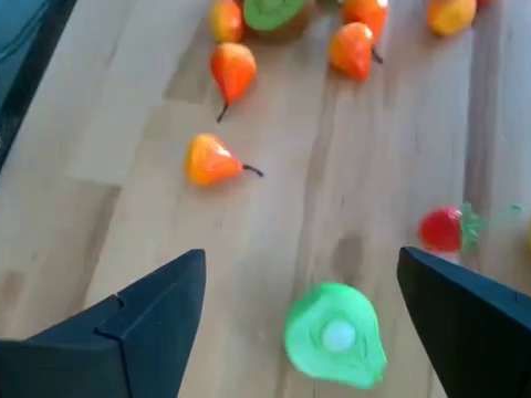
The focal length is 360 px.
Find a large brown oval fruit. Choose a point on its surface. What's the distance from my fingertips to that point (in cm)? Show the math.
Where the fingertips would meet: pixel (309, 259), depth ≈ 10.9 cm
Large brown oval fruit: pixel (276, 18), depth ≈ 23.7 cm
Forward = object depth − fingertip depth = 23.7 − 10.9 = 12.8 cm
Right of the fingertips ≈ -1.0 cm
Down from the fingertips ≈ -13.9 cm
Total distance = √(forward² + right² + down²) = √(12.8² + (-1.0)² + (-13.9)²) = 18.9 cm
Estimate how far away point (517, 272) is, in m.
0.206
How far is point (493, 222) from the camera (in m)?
0.216
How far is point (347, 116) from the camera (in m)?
0.244
